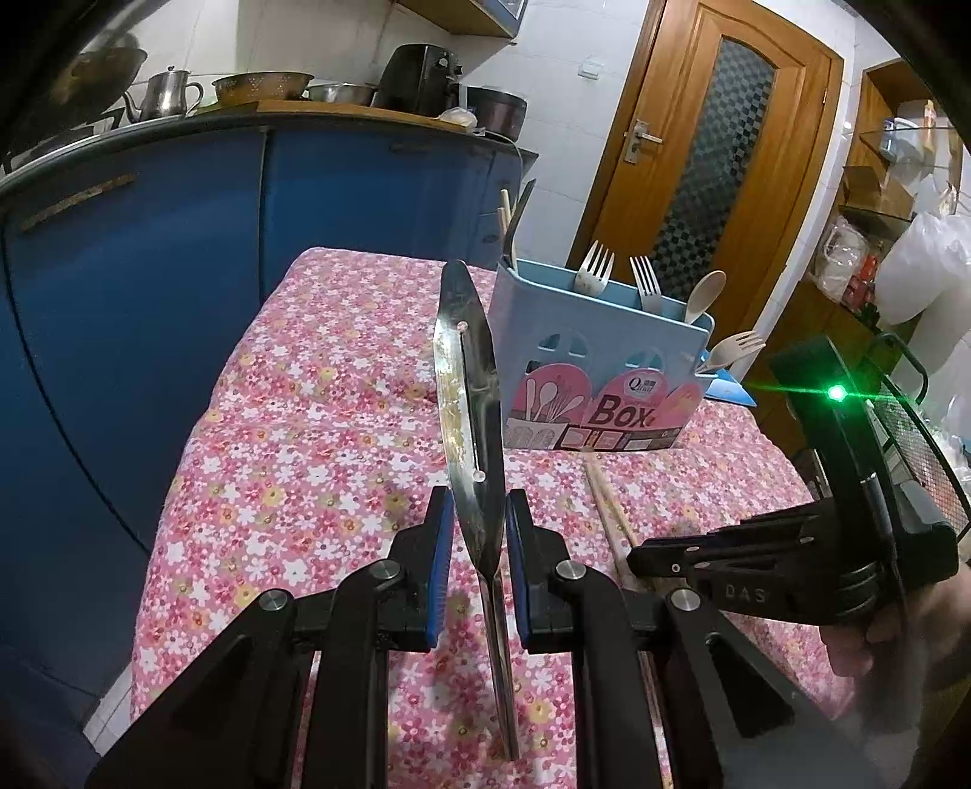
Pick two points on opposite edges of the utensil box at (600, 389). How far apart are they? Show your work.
Physical size ≈ 12.1 cm
Edge pixels: (598, 450), (604, 289)
Size in the image = √((604 - 598)² + (450 - 289)²) = 161 px
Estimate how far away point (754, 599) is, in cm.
9.4
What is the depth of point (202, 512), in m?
0.152
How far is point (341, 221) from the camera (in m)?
0.592
